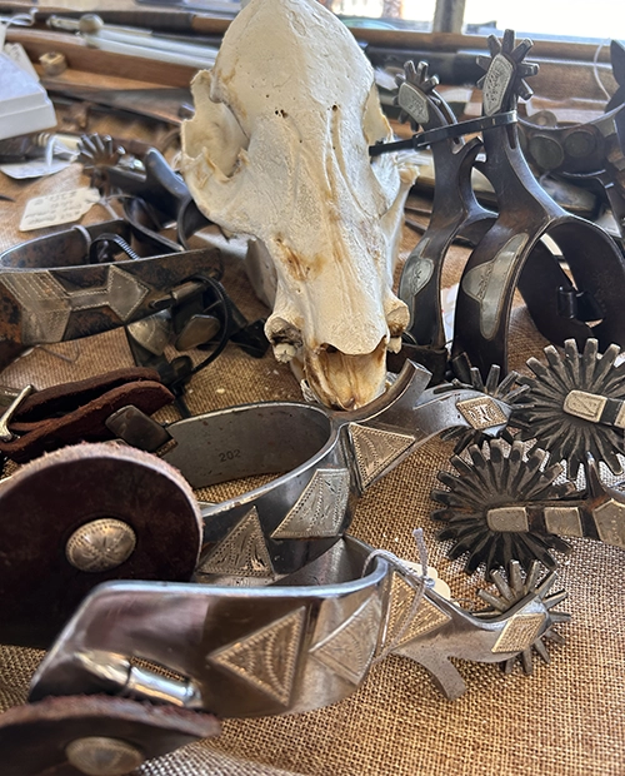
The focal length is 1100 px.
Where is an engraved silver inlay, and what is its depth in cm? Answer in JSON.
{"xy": [493, 283], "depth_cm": 52.3}
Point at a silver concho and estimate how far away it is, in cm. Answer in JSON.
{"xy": [100, 545], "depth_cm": 37.5}
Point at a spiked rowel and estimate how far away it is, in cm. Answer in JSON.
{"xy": [500, 507], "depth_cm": 45.8}
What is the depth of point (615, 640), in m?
0.452
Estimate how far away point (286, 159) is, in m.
0.511
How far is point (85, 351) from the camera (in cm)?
64.4
